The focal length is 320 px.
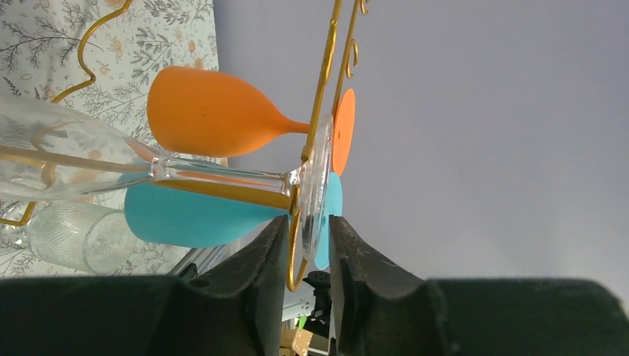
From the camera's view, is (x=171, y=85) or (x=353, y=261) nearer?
(x=353, y=261)

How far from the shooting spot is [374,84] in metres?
0.64

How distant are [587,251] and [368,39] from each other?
640 millimetres

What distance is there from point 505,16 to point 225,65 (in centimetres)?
55.2

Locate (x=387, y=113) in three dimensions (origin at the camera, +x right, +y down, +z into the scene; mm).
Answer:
(148, -142, 661)

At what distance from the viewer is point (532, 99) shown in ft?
1.90

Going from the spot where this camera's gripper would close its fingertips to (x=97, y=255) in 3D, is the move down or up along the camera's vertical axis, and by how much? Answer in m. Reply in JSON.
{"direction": "down", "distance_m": 0.055}

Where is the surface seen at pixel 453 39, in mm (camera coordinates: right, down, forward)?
(250, -257, 574)

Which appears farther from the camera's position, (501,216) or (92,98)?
(501,216)

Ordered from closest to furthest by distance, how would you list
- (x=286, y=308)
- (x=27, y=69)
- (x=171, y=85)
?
(x=171, y=85), (x=27, y=69), (x=286, y=308)

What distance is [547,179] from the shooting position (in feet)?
2.08

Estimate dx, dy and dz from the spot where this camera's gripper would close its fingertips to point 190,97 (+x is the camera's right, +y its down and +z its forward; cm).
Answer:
(-10.4, -8.9, 11.8)

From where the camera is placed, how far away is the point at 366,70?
0.64 metres

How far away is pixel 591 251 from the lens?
669 millimetres

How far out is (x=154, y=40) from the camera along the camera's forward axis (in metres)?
0.49

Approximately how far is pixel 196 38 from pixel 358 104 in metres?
0.34

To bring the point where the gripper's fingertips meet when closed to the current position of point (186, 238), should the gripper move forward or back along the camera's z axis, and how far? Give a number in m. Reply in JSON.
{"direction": "forward", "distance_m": 0.114}

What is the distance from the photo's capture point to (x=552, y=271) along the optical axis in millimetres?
713

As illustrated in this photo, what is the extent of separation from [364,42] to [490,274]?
0.60 meters

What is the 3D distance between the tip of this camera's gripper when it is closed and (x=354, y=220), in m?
0.66

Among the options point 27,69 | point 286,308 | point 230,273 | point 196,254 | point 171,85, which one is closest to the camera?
point 230,273

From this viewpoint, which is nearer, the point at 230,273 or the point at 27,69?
the point at 230,273

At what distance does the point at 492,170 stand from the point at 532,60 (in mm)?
214

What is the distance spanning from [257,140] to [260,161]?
20.32 inches

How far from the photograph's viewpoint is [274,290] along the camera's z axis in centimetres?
9.4

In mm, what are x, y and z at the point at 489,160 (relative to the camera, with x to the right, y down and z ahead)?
(353, -43, 647)

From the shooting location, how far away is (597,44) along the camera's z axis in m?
0.52
